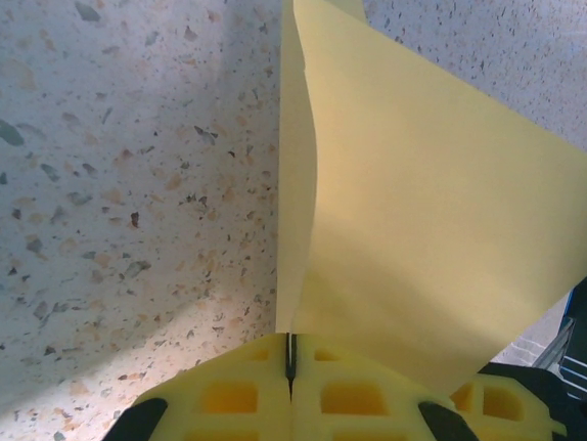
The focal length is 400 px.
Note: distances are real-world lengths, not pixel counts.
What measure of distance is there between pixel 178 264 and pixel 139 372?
30 millimetres

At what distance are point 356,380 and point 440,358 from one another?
0.044 metres

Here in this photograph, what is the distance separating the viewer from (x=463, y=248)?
0.309 feet

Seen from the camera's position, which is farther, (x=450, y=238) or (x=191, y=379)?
(x=450, y=238)

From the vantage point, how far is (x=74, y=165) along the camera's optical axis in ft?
0.254

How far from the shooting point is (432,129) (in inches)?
3.55

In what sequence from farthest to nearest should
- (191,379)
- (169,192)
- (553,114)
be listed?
1. (553,114)
2. (169,192)
3. (191,379)

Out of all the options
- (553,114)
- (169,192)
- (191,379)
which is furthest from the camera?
(553,114)

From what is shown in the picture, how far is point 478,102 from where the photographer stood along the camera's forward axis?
8.7 centimetres

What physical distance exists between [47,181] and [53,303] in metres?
0.026

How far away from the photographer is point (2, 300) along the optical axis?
0.247 ft

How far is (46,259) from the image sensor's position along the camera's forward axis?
79mm

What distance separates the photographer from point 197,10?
0.282 ft

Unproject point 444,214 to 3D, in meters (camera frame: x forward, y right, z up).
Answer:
(0.093, 0.035, 0.001)

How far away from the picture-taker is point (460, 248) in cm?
9.4

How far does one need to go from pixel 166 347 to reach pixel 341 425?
61 millimetres

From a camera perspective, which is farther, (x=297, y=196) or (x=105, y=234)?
(x=297, y=196)

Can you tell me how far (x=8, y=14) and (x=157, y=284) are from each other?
0.062 metres

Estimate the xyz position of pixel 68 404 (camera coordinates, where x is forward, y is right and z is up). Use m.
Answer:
(0.090, -0.052, -0.042)

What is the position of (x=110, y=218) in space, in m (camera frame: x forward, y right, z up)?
(0.085, -0.040, 0.000)

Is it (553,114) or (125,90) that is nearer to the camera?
(125,90)

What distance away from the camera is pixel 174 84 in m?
0.087

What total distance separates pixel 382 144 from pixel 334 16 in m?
0.030
